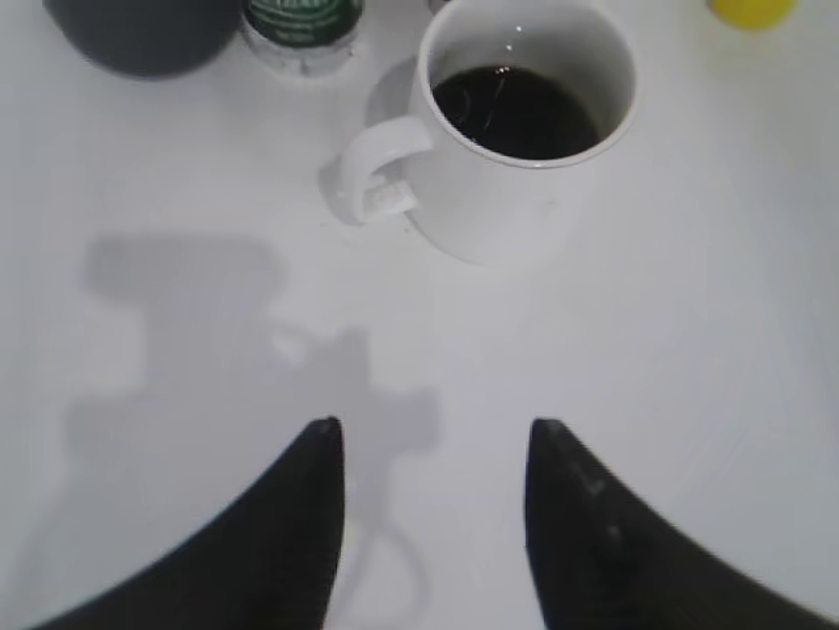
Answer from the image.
Viewed through the wrist-mounted camera, the handle is displaced vertically from the gripper's boresight by 0.024 meters up.
Viewed through the wrist-mounted camera, the white cup near 493,209 is displaced vertically from the gripper's boresight by 0.018 meters up.
The handle lies ahead of the gripper tips, along the gripper axis, by 0.145 meters.
To center on the handle, the arm must translate left.
With the gripper as reference, the white cup near 493,209 sits to the right.
